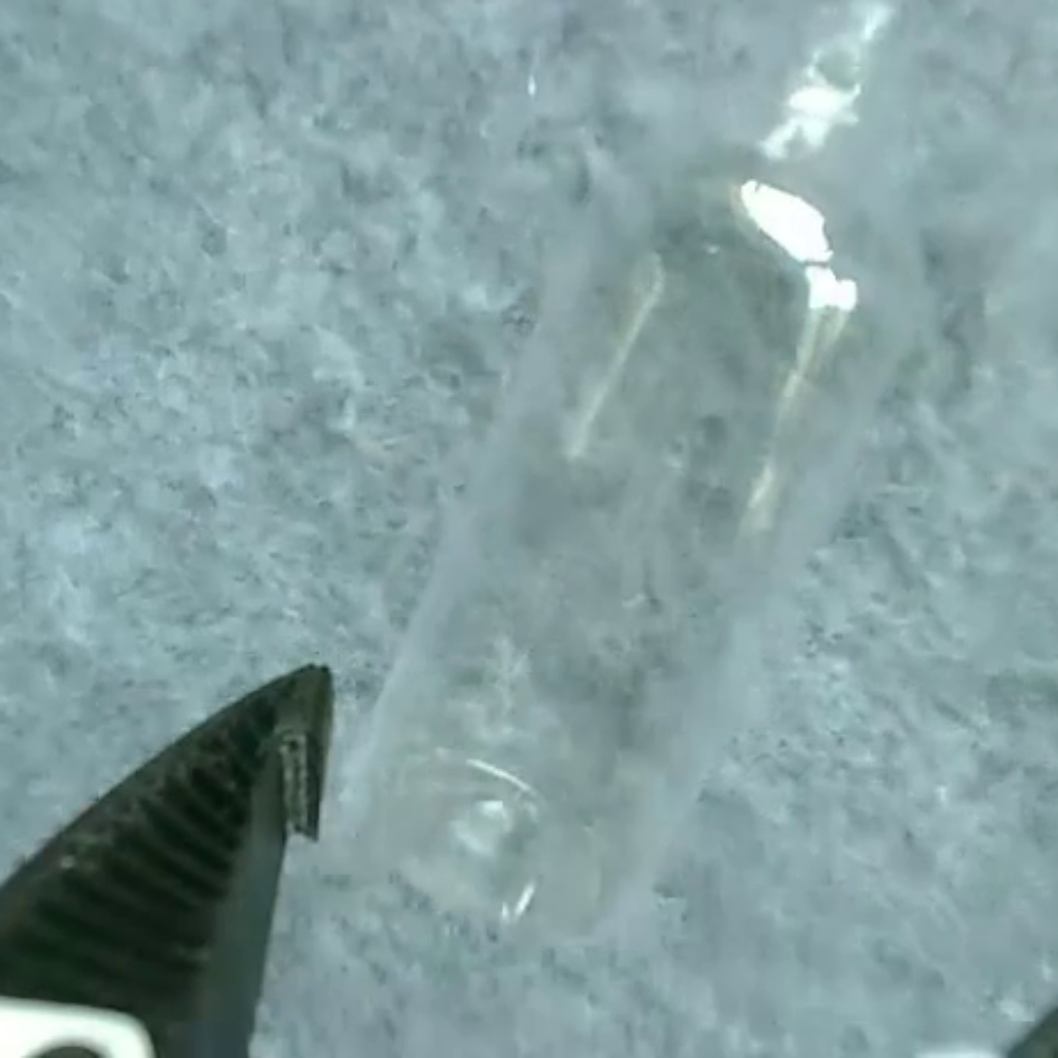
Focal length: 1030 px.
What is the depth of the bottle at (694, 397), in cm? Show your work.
Physical size ≈ 14.2 cm
Opposite edges: (473, 917), (862, 3)
Size in the image = sqrt((862 - 473)^2 + (917 - 3)^2) = 993 px
Distance = focal length * physical size / size in the image = 1030 * 14.2 / 993 = 14.7 cm
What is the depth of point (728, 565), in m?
0.15
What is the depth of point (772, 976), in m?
0.15
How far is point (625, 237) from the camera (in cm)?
14.8
